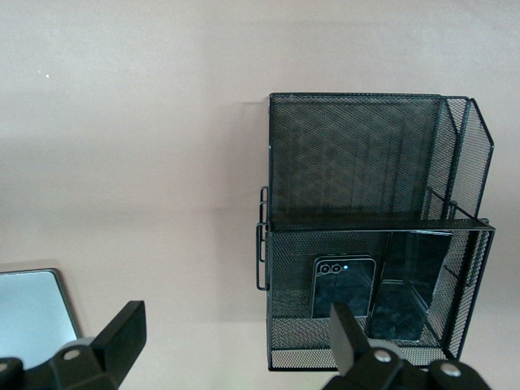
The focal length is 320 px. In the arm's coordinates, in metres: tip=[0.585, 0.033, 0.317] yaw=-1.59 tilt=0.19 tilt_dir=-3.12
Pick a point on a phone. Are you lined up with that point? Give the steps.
Phone: at (342, 276)
Spot straight below the gripper: (250, 172)
Offset right in the picture: about 0.107 m
Offset up in the picture: about -0.094 m
Picture right, in the arm's axes = (cos(yaw), sin(yaw)) = (cos(-1.59), sin(-1.59)) = (-0.019, -1.000)
Picture up, in the arm's axes = (-sin(yaw), cos(yaw)) = (1.000, -0.019)
Move = offset right * picture right + offset up * picture up = 0.107 * (-0.019, -1.000) + (-0.094) * (1.000, -0.019) = (-0.096, -0.105) m
Goal = tip + move = (0.585, 0.033) + (-0.096, -0.105) = (0.489, -0.072) m
Length of the move = sqrt((-0.096)^2 + (-0.105)^2) = 0.142 m
Lined up (within 0.02 m)? 0.142 >= 0.02, so no
